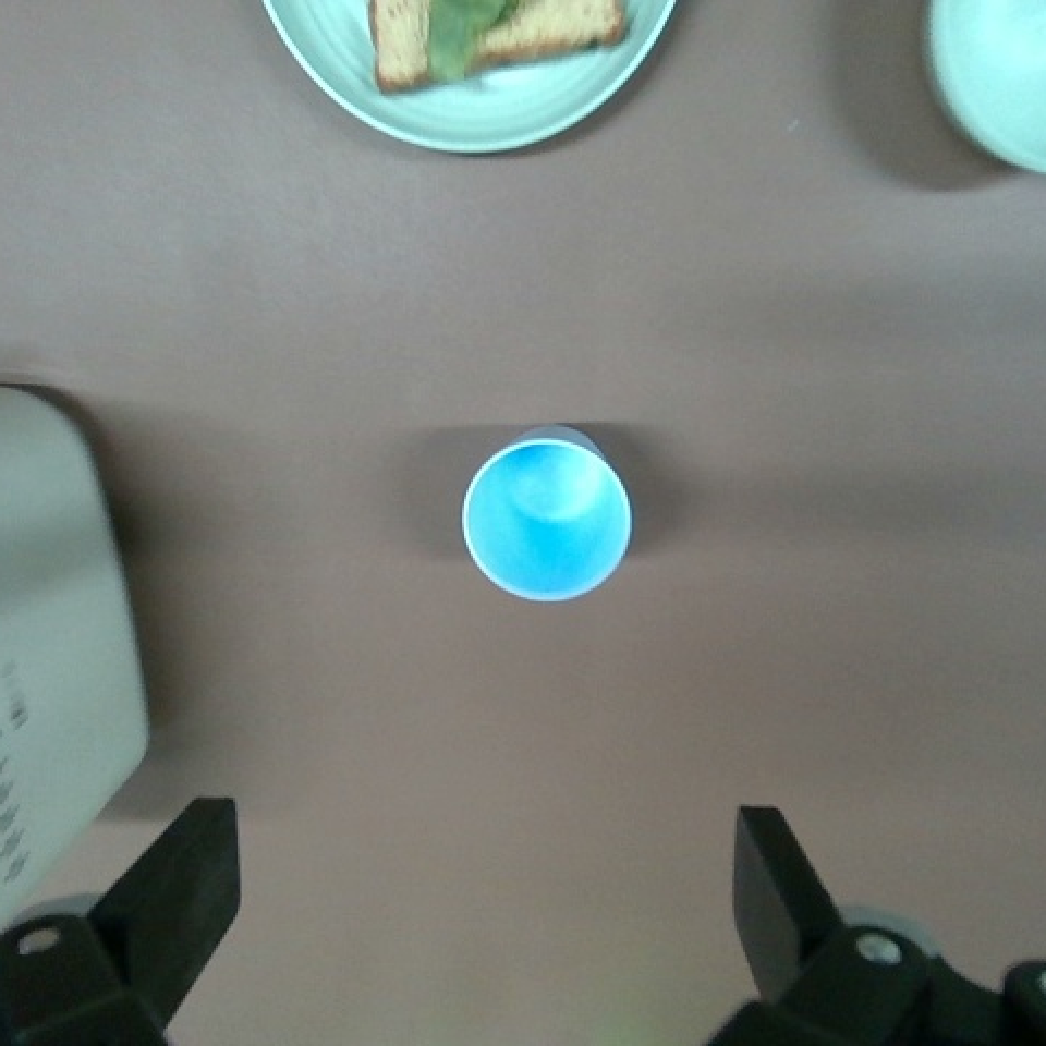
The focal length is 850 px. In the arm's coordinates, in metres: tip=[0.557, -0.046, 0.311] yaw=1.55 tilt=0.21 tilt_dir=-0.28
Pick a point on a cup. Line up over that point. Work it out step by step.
Cup: pixel (545, 513)
Spot straight below the gripper: (551, 481)
Error right in the image ~ -0.004 m
Error up in the image ~ -0.018 m
Image right, in the arm's axes = (cos(yaw), sin(yaw)) = (cos(1.55), sin(1.55)) = (0.021, 1.000)
Image up, in the arm's axes = (-sin(yaw), cos(yaw)) = (-1.000, 0.021)
Move = error right * image right + error up * image up = -0.004 * (0.021, 1.000) + (-0.018) * (-1.000, 0.021) = (0.018, -0.004) m
New position = tip + move = (0.557, -0.046) + (0.018, -0.004) = (0.575, -0.050) m
Distance to move = sqrt(0.018**2 + (-0.004)**2) = 0.018 m
Lined up already (within 0.02 m)? 0.018 < 0.02, so yes
